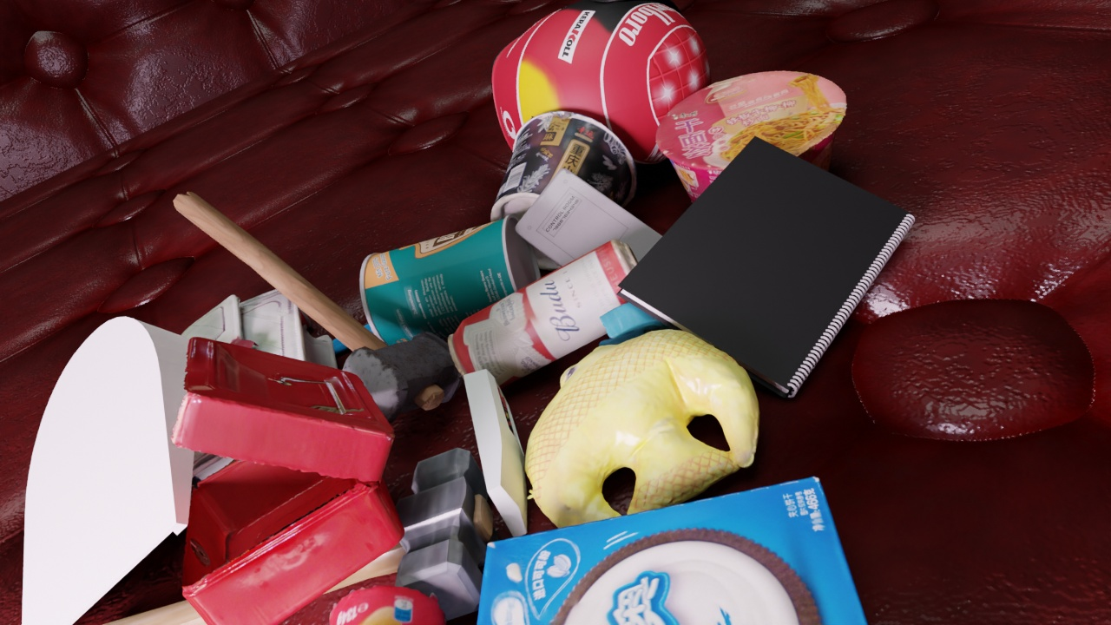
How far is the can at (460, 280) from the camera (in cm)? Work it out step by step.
Edges: (363, 309), (537, 261)
Physical size ≈ 17.0 cm
Size in pixels = sqrt((537 - 363)^2 + (309 - 261)^2) = 180 px
Focal length ≈ 800 px
Distance from the camera = focal length * physical size / size in pixels = 800 * 17.0 / 180 = 75.6 cm
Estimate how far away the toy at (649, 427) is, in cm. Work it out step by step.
Edges: (529, 435), (759, 435)
Physical size ≈ 15.8 cm
Size in pixels = 759 - 529 = 230 px
Distance from the camera = focal length * physical size / size in pixels = 800 * 15.8 / 230 = 55.0 cm
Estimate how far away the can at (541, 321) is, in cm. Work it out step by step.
Edges: (452, 359), (636, 261)
Physical size ≈ 17.3 cm
Size in pixels = sqrt((636 - 452)^2 + (359 - 261)^2) = 208 px
Distance from the camera = focal length * physical size / size in pixels = 800 * 17.3 / 208 = 66.5 cm
